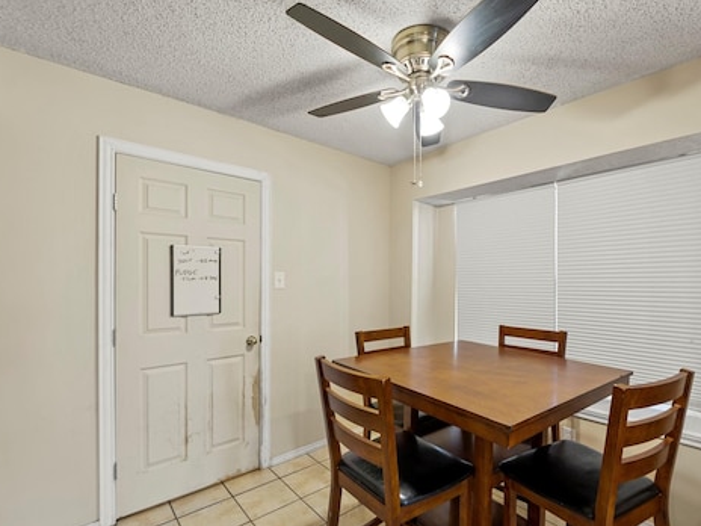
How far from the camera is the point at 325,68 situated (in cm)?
191

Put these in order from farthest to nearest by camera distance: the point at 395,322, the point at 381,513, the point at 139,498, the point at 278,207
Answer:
1. the point at 395,322
2. the point at 278,207
3. the point at 139,498
4. the point at 381,513

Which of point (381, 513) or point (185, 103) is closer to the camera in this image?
point (381, 513)

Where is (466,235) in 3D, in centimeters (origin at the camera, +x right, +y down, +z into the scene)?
(102, -24, 312)

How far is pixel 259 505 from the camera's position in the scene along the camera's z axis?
7.27ft

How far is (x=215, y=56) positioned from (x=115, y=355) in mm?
1636

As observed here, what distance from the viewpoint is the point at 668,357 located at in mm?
1909

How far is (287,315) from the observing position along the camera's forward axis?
9.14 ft

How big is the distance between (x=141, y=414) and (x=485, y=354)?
1.98m

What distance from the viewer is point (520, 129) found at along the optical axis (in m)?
2.38

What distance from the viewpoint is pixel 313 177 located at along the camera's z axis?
9.70ft

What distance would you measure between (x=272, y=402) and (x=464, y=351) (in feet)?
4.70

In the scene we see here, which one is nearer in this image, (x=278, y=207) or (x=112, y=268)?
(x=112, y=268)

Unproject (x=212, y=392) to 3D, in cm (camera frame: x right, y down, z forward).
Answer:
(-86, 83, 244)

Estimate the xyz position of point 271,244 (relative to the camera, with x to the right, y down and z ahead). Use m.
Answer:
(-0.54, -0.13, 2.71)

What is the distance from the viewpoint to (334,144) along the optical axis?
9.74 feet

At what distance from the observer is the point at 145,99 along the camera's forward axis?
7.44ft

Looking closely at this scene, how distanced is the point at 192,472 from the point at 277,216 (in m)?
1.72

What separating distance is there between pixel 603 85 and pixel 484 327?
1.86 metres

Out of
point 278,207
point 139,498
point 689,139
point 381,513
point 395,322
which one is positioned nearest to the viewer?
point 381,513

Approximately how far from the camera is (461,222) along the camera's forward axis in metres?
3.16

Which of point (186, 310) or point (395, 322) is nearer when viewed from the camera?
point (186, 310)

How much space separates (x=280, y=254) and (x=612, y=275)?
2234 mm
